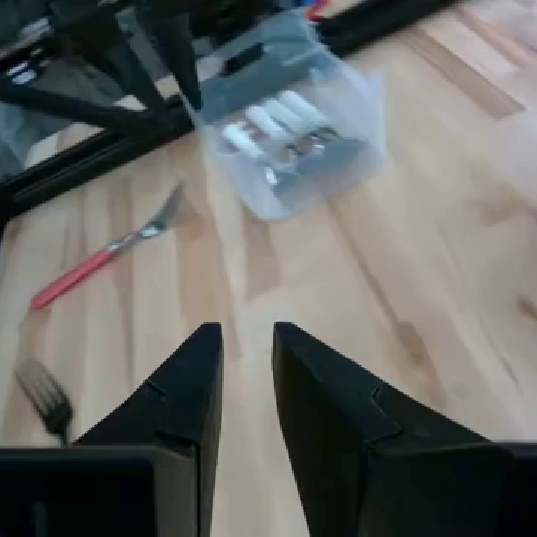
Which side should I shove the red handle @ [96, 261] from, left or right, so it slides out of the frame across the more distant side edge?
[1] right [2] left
[2] left
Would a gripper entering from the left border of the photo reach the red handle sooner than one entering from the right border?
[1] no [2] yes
[2] yes
